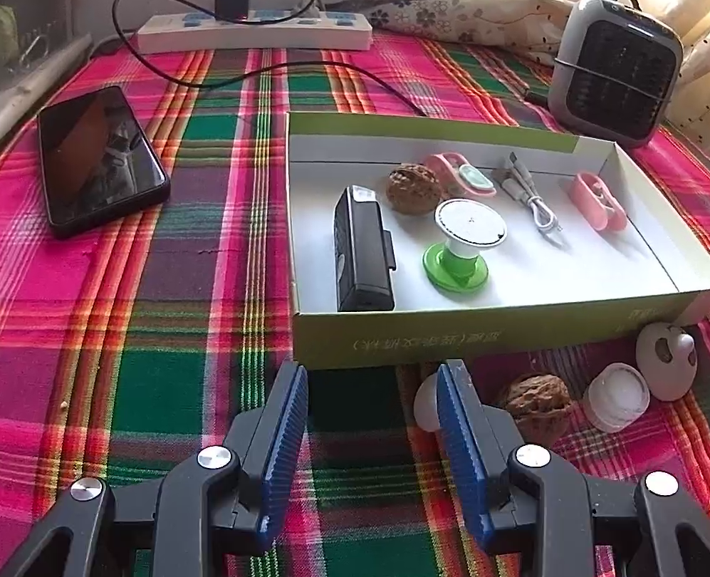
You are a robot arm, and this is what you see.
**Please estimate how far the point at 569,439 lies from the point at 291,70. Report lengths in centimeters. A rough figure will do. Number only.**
36

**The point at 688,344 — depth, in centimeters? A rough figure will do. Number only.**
17

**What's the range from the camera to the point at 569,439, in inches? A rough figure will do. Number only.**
6

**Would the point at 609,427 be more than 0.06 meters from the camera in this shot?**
Yep

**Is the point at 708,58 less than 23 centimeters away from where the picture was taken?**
Nope

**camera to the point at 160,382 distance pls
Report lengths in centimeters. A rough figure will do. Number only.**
16

